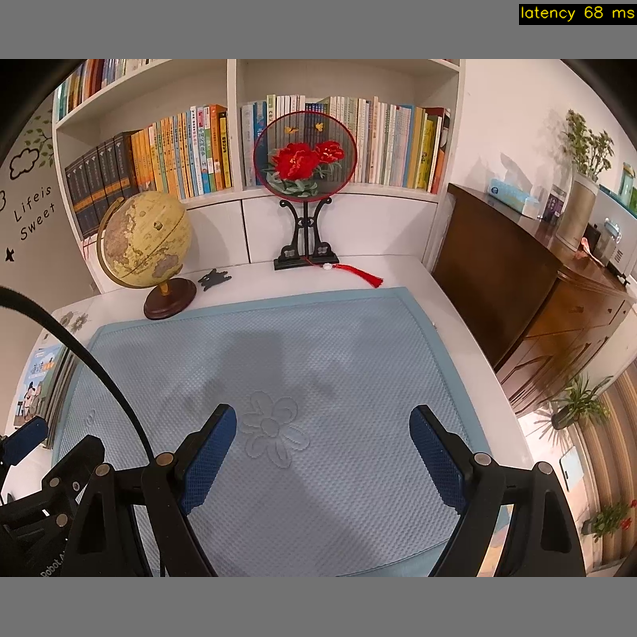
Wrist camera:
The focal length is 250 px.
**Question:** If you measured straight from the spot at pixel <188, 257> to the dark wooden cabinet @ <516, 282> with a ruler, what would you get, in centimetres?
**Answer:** 72.6 cm

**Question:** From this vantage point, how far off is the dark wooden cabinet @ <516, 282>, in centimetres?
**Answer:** 34.3 cm

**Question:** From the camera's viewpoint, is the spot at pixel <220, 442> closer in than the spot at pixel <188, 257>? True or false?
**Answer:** true

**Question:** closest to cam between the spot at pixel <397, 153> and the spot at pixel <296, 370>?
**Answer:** the spot at pixel <296, 370>

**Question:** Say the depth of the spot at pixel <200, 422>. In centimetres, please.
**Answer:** 29.9 cm

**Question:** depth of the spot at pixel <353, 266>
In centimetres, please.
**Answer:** 57.2 cm

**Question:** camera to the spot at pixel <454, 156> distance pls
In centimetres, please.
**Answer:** 40.2 cm

